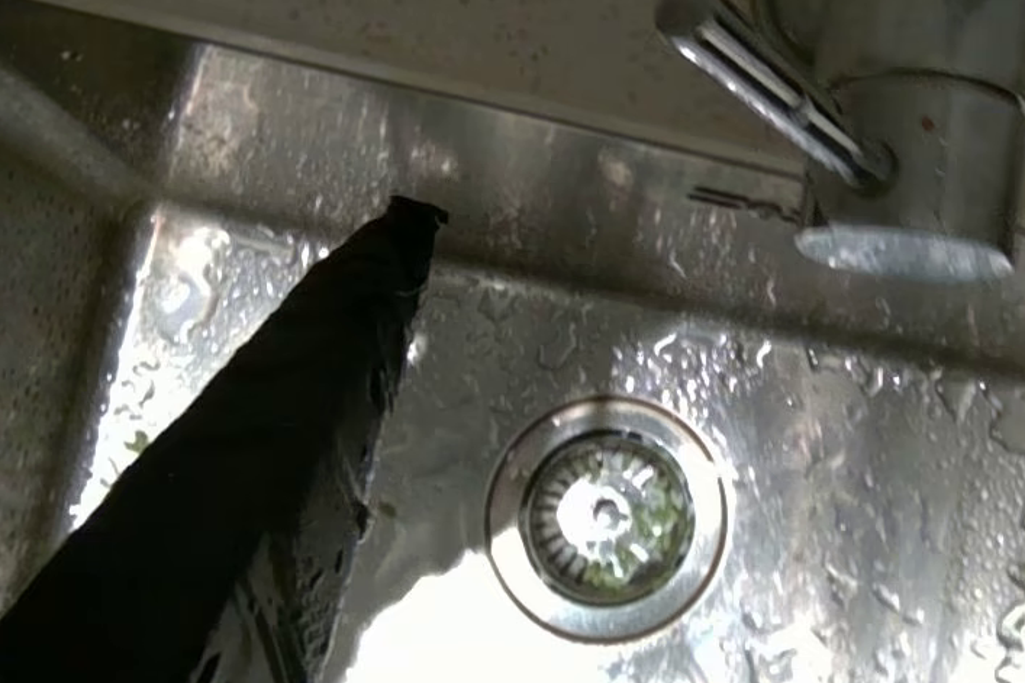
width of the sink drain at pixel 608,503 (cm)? 11.0 centimetres
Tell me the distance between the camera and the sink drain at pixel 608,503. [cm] 43.7 centimetres
